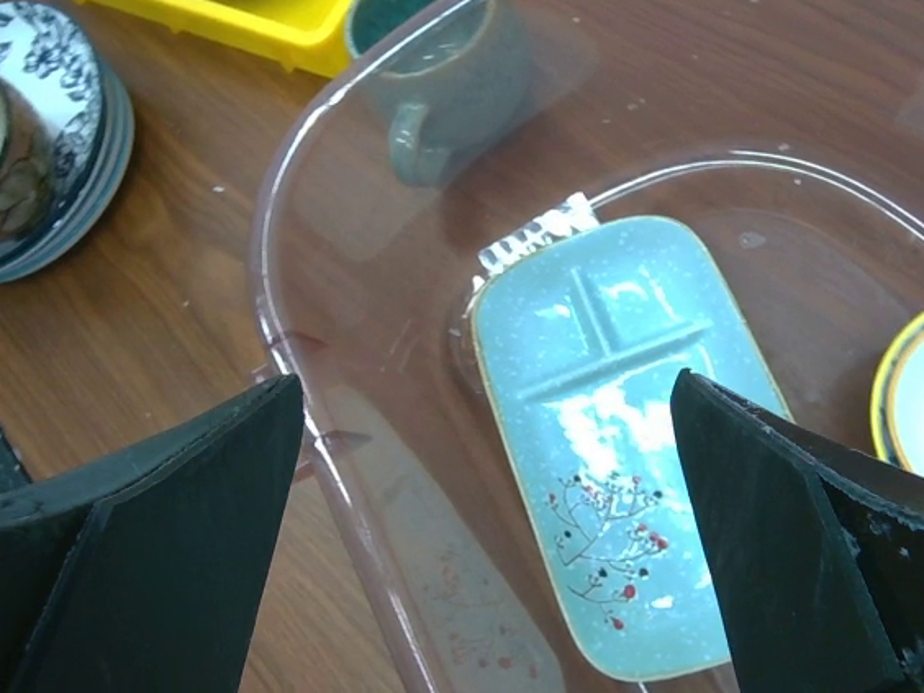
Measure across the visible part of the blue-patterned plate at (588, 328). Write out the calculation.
Real size: about 22.2 cm
Edges: (579, 235), (726, 661)
Apparent size = sqrt((726 - 579)^2 + (661 - 235)^2) = 451 px
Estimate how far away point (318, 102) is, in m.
0.263
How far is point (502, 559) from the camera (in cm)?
33.1
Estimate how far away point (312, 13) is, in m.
0.499
